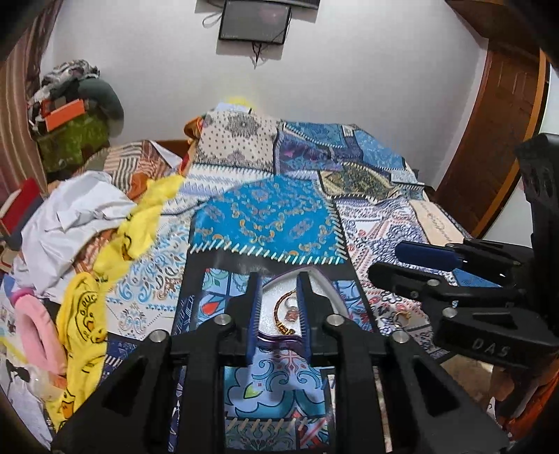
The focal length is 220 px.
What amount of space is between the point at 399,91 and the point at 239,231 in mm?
1740

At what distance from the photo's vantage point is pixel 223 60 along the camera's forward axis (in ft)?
3.35

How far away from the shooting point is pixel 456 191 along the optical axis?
1.58 m

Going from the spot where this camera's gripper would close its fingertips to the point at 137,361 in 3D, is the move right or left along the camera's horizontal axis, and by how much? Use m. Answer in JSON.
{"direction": "left", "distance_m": 0.048}

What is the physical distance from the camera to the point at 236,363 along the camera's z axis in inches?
2.59

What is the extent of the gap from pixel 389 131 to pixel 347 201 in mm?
1541

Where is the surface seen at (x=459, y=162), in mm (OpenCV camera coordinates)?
(1800, -632, 1526)

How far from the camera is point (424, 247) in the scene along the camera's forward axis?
136 mm

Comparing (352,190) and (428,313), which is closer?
(428,313)

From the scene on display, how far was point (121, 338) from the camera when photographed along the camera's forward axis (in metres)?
0.19

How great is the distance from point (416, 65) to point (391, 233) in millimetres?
1732

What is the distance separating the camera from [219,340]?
6.9 cm

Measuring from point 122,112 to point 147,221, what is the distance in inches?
54.47

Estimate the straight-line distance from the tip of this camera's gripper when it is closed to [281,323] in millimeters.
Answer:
79

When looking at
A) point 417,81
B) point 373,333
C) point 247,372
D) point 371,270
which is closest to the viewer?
point 373,333

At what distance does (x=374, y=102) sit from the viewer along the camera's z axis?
132.0cm

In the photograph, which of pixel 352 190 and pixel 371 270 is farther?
pixel 352 190

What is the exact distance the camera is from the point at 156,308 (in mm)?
215

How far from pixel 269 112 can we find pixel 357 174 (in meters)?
1.06

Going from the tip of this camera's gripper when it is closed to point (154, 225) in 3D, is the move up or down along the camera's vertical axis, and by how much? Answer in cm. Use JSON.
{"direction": "up", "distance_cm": 3.4}

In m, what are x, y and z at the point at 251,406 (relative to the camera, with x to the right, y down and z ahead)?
(-0.025, 0.158, 0.136)

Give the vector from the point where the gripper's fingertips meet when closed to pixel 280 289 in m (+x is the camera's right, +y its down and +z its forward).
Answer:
(0.001, 0.032, 0.085)

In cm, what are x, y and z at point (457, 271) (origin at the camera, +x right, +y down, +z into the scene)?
(27.9, 7.3, 24.5)

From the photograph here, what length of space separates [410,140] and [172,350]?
82.17 inches

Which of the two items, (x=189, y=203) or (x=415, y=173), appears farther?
(x=415, y=173)

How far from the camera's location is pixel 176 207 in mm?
378

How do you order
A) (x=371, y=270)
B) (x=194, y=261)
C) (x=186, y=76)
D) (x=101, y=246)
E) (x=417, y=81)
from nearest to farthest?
1. (x=371, y=270)
2. (x=194, y=261)
3. (x=101, y=246)
4. (x=186, y=76)
5. (x=417, y=81)
